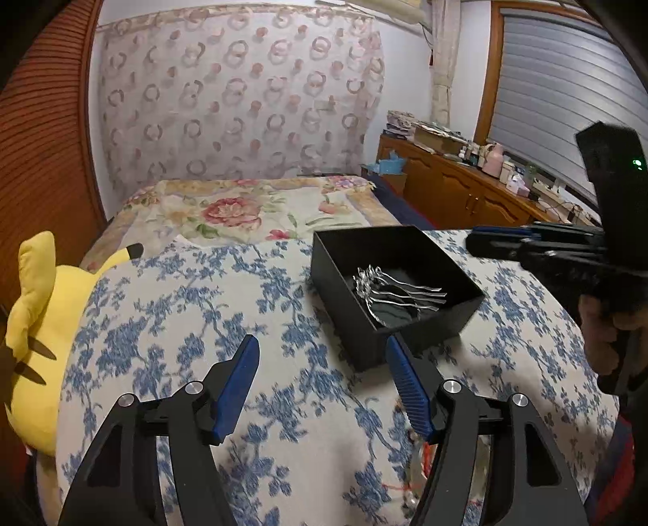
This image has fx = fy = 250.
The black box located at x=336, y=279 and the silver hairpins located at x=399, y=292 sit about 0.08 metres from each other.
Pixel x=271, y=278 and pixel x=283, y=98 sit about 1.88 metres from each other.
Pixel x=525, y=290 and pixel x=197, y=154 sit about 2.05 metres from each other.
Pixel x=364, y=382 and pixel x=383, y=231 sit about 0.16 metres from each other.
